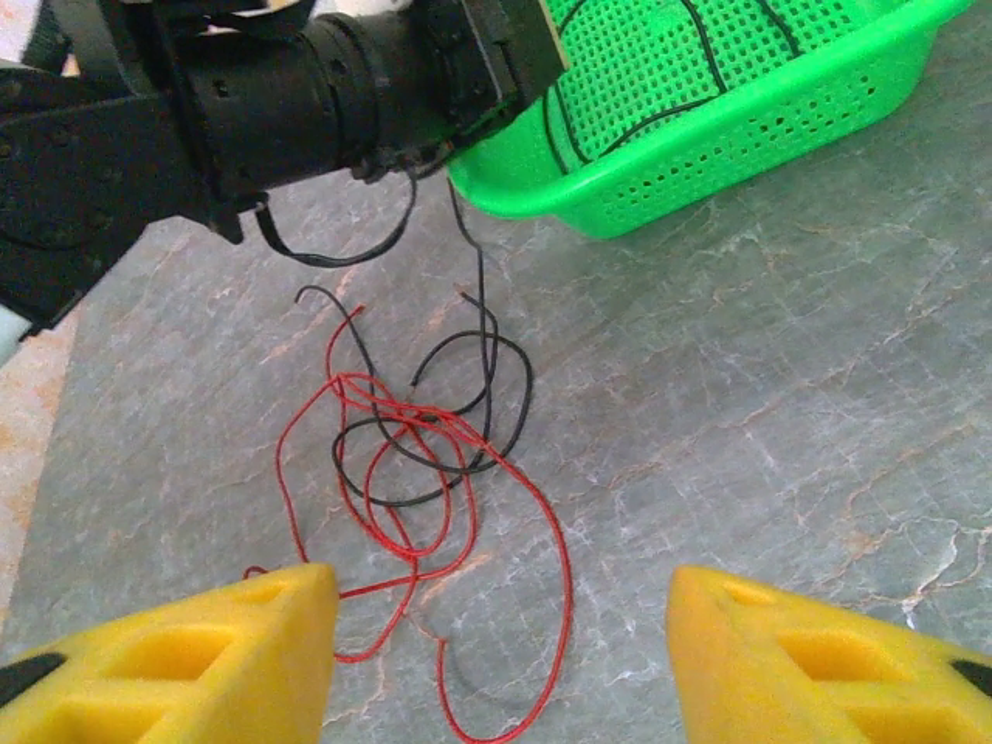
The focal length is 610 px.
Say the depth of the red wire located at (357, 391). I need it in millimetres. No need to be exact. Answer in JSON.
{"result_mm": 442}

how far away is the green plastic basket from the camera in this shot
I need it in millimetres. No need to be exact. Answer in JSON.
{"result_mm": 377}

